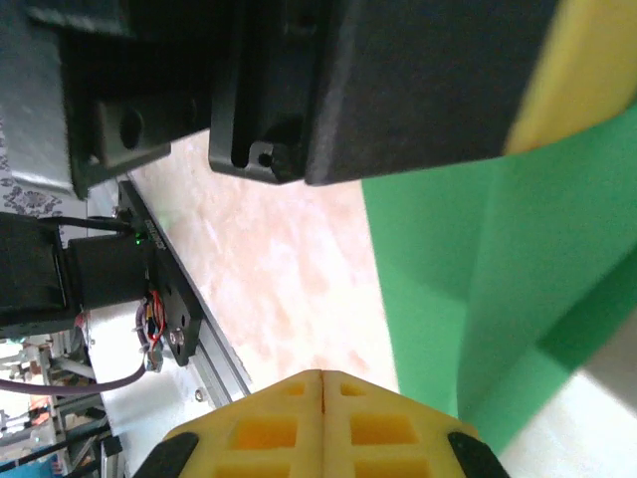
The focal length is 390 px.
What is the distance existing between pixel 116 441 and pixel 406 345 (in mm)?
723

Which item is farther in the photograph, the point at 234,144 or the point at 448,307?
the point at 448,307

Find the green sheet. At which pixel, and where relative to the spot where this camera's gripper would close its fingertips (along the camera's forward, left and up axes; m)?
(518,289), offset (0.014, -0.055, 0.023)

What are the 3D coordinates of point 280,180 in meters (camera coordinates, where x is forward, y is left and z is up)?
(0.078, 0.008, 0.012)

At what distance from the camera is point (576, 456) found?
0.101 metres

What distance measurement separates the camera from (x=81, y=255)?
30.8 cm

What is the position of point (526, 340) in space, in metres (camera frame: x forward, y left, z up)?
(0.108, -0.057, -0.027)

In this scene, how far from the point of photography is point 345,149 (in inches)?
2.67

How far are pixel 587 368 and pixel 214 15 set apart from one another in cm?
11.3

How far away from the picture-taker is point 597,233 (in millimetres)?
91

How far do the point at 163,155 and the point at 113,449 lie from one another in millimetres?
763

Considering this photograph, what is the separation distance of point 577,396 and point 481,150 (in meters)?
0.074

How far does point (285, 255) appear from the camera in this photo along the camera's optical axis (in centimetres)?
19.6

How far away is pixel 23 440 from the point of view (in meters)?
2.733

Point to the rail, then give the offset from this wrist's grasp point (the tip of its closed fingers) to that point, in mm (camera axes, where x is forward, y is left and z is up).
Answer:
(221, 359), offset (186, 70, -48)

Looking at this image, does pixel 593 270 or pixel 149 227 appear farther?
pixel 149 227

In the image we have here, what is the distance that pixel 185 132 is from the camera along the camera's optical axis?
0.075 metres

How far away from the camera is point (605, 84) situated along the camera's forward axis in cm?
7.0

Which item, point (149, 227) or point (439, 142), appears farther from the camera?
point (149, 227)
